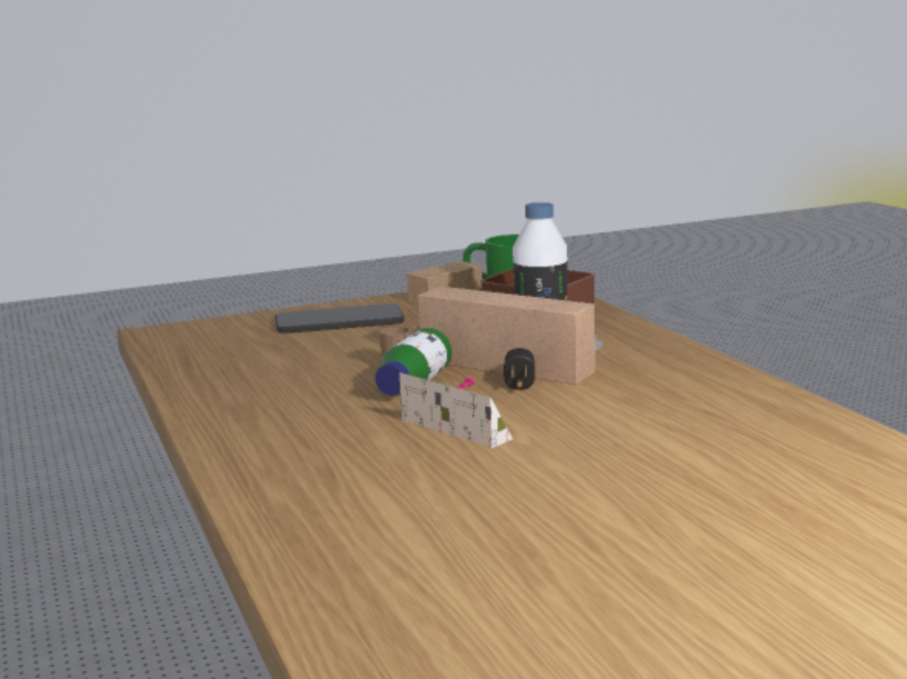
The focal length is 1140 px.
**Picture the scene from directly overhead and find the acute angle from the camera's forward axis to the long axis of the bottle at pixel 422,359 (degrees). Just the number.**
22

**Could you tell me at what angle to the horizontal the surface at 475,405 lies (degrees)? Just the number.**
90

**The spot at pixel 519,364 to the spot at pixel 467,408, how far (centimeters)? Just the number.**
13.6

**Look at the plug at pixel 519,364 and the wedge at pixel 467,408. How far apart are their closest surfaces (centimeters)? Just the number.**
8.5

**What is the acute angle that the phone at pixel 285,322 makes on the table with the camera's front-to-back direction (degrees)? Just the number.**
81

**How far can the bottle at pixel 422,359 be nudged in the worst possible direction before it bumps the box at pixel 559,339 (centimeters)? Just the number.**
2.1

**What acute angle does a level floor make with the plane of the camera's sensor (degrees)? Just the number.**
74

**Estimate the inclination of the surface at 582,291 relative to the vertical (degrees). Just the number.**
0

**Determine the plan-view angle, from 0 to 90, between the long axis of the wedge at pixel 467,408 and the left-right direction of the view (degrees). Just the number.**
44

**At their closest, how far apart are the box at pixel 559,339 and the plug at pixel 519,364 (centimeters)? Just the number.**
0.7

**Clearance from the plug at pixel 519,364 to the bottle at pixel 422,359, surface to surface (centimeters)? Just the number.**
5.9

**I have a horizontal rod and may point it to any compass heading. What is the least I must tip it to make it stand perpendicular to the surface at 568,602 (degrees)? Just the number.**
90

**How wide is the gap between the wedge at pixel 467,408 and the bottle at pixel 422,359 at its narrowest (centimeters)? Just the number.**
2.9

